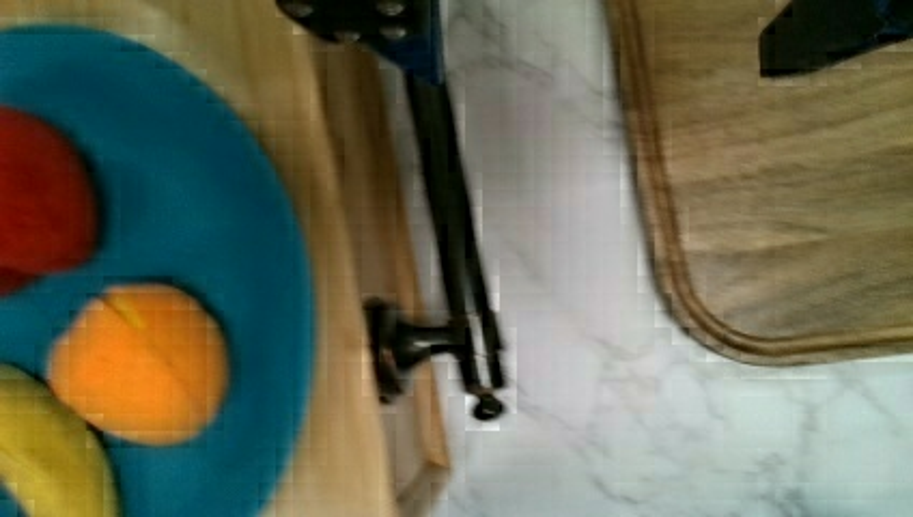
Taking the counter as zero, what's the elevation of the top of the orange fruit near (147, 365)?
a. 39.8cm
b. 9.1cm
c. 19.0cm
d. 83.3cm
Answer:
c
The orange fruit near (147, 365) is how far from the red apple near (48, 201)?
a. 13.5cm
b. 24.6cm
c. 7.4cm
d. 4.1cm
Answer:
c
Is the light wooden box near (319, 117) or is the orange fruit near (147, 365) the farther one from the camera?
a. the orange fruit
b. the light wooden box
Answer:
b
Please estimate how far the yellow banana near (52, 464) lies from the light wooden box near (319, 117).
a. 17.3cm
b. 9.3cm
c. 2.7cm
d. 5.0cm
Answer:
a
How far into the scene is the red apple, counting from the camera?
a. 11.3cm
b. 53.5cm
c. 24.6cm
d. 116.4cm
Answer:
c
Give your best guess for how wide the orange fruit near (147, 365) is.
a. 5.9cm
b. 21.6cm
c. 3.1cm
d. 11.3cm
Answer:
a
